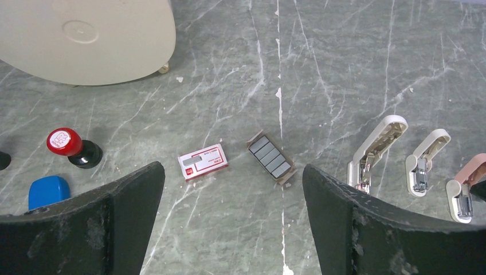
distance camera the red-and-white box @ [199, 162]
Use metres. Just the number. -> 0.374
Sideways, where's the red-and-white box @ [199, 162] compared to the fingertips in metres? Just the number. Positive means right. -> -0.059
